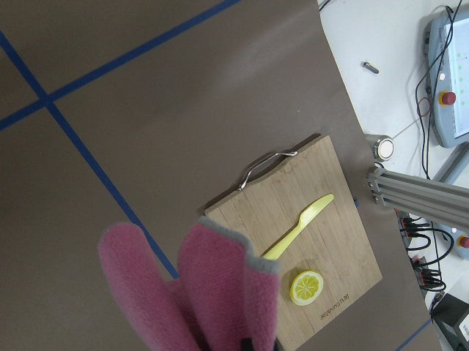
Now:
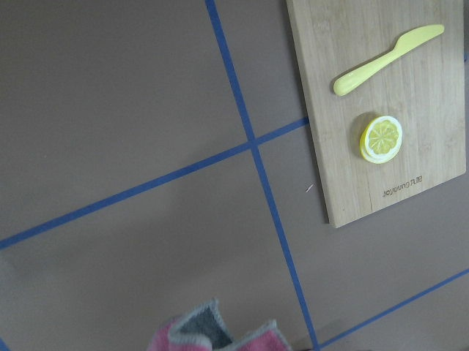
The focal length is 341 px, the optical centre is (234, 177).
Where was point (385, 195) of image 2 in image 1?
[322, 318]
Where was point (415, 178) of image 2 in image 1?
[343, 297]
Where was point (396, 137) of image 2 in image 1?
[317, 282]
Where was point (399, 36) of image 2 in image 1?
[300, 213]
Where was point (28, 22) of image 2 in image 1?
[15, 304]
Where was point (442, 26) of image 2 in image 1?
[332, 194]
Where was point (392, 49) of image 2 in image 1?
[297, 223]
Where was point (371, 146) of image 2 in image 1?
[299, 296]
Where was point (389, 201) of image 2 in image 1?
[326, 320]
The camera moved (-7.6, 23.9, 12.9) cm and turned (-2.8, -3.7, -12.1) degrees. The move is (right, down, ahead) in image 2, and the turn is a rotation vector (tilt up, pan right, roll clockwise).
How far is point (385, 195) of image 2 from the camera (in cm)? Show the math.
In image 1: (322, 318)
Lens distortion: small
With the camera's turn undone = (322, 318) rotated by (2.8, 3.7, 12.1) degrees = (314, 318)
Disparity in y = 318 − 195 = 123 px
Pixels from centre = 318 − 177 = 141 px
Depth = (focal length × move down − pixels from centre × move ahead) ÷ disparity = (341 × 23.9 − 141 × 12.9) ÷ 123 = (8149.9 − 1818.9) ÷ 123 = 6331 ÷ 123 = 51.5 cm
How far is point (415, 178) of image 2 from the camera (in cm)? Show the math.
In image 1: (343, 297)
Lens distortion: small
With the camera's turn undone = (343, 297) rotated by (2.8, 3.7, 12.1) degrees = (339, 303)
Disparity in y = 303 − 178 = 125 px
Pixels from centre = 303 − 177 = 126 px
Depth = (focal length × move down − pixels from centre × move ahead) ÷ disparity = (341 × 23.9 − 126 × 12.9) ÷ 125 = (8149.9 − 1625.4) ÷ 125 = 6524.5 ÷ 125 = 52.2 cm
